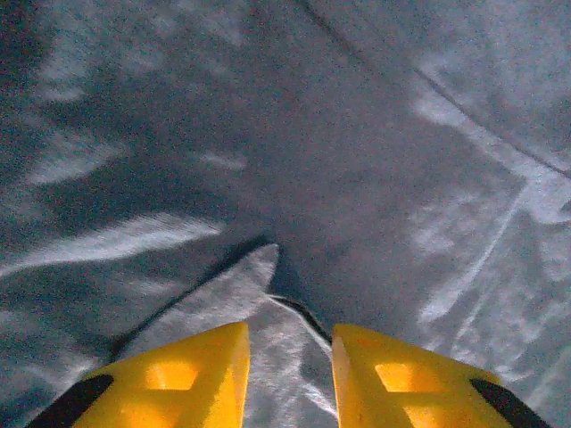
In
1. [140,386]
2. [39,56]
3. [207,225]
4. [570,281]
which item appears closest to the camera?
[140,386]

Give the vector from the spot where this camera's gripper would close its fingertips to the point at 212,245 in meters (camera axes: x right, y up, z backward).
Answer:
(-0.025, 0.024, -0.021)

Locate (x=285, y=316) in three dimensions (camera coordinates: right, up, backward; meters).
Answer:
(0.000, -0.039, -0.133)

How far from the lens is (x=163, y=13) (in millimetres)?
89

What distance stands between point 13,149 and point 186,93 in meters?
0.04

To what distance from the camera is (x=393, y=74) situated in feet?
0.38

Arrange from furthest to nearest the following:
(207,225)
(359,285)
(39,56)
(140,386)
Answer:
1. (359,285)
2. (207,225)
3. (39,56)
4. (140,386)

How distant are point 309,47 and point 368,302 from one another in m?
0.10

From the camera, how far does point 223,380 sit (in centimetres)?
6.4

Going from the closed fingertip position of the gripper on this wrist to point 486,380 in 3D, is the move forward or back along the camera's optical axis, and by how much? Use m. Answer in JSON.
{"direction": "back", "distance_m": 0.030}

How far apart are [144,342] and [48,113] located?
0.08m

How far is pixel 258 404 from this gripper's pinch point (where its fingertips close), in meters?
0.07

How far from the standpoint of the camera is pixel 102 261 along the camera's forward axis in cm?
10.3

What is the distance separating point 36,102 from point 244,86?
0.05 meters

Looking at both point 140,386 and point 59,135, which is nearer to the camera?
point 140,386

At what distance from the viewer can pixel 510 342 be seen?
0.644 feet

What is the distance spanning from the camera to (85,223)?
0.10m

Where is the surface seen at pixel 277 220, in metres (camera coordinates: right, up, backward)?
(-0.003, -0.002, -0.119)

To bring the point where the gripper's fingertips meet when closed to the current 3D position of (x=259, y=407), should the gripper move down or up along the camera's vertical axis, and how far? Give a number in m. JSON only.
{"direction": "down", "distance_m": 0.046}

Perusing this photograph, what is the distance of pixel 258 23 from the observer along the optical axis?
97 millimetres

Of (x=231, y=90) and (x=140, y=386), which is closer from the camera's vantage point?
(x=140, y=386)

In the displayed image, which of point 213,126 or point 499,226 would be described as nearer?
point 213,126

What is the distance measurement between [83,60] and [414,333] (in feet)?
0.54

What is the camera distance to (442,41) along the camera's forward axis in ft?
0.39

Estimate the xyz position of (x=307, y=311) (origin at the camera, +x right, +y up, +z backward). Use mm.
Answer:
(9, -38, -136)

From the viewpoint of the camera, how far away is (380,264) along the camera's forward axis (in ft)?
0.47

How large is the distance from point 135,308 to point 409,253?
0.353 ft
